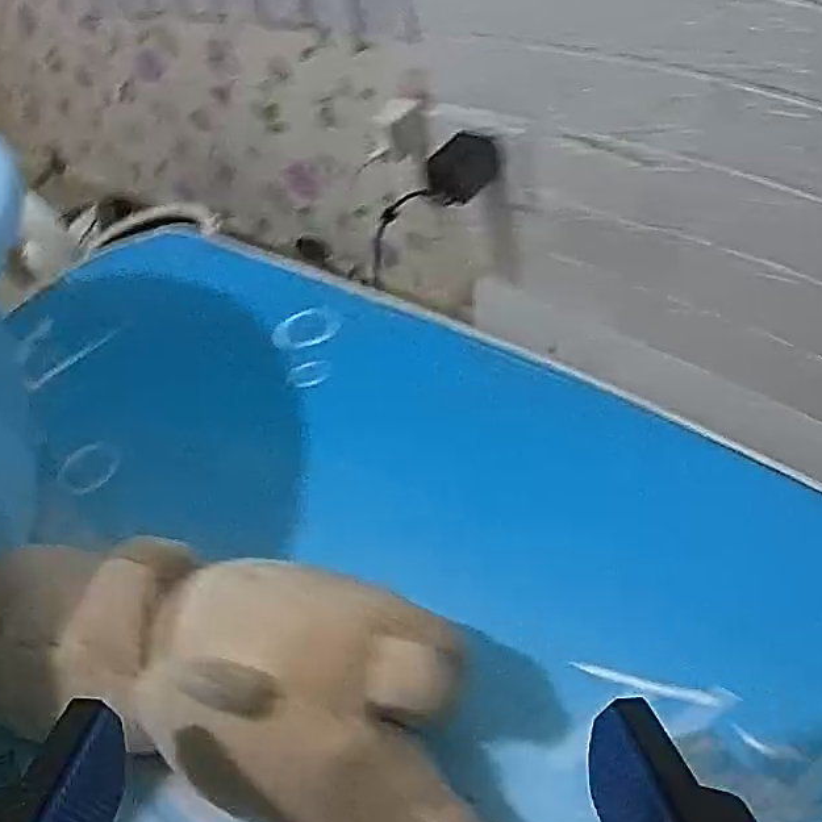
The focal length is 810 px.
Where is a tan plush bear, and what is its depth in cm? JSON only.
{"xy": [280, 683], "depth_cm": 14.1}
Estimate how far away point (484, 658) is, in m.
0.17
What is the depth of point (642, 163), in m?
0.58
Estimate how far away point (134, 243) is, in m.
0.33
